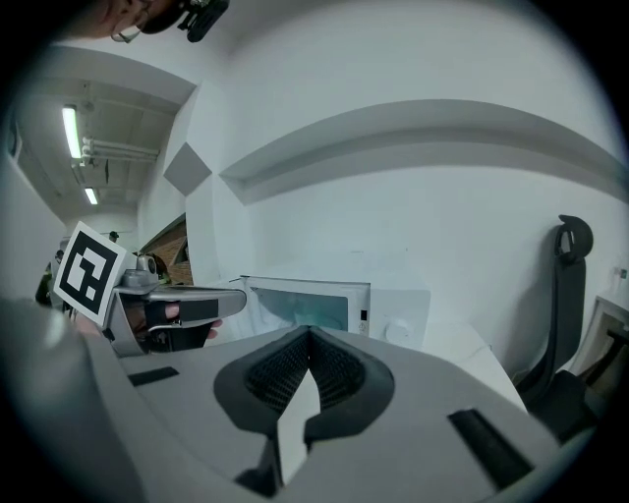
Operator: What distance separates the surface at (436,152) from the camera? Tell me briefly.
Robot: Its depth is about 0.370 m.
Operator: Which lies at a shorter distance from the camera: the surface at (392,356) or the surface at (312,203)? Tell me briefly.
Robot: I'd say the surface at (392,356).
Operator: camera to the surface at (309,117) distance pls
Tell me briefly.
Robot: 0.392 m or so.
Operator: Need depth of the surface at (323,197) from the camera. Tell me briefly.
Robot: Roughly 0.571 m from the viewpoint.
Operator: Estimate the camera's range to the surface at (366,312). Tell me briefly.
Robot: I'd say 0.260 m.
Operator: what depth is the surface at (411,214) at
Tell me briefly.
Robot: The depth is 0.441 m.
